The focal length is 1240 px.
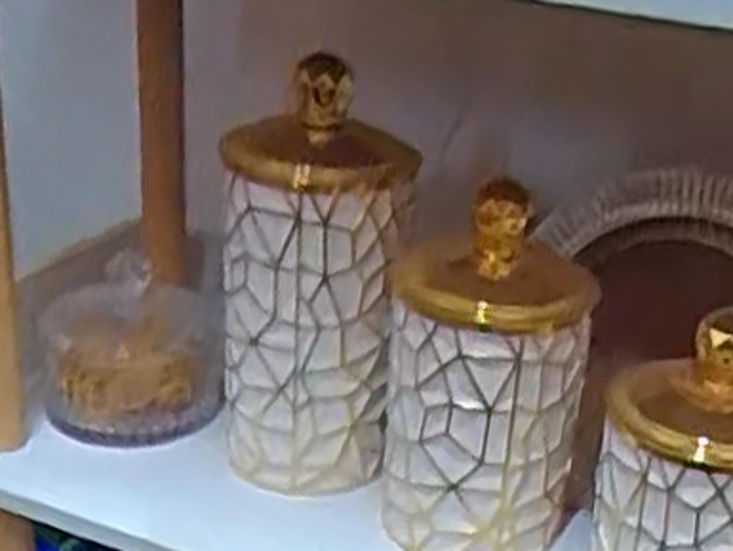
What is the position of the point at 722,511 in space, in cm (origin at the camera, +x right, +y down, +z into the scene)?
(16.3, 10.8, 55.0)

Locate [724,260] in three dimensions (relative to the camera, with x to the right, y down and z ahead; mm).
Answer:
(225, -10, 767)

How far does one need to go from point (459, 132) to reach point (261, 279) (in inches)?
16.48

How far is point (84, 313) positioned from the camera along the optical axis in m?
0.779

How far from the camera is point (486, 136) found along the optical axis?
1044 mm

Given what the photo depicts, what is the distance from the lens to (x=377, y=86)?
1050 mm

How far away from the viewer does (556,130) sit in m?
0.994

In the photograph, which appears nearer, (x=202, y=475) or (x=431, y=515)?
(x=431, y=515)

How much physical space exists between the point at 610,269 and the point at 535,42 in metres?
0.170

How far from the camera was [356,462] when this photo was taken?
0.705 metres

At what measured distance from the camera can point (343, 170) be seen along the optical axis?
2.144 ft

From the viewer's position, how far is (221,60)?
0.865 m

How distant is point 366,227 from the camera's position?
0.660 m

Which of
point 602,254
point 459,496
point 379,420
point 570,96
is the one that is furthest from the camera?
point 570,96

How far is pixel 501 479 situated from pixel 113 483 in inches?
9.13

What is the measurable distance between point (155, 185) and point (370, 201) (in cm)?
28.8

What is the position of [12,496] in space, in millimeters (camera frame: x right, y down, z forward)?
(-196, 124, 707)

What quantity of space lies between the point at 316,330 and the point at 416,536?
0.123 meters

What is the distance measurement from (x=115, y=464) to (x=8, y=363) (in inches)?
3.32

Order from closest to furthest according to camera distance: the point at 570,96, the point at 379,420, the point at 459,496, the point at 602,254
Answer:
the point at 459,496, the point at 379,420, the point at 602,254, the point at 570,96

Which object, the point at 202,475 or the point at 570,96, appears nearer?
the point at 202,475

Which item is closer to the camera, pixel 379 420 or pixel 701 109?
pixel 379 420

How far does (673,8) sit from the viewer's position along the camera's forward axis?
18.76 inches
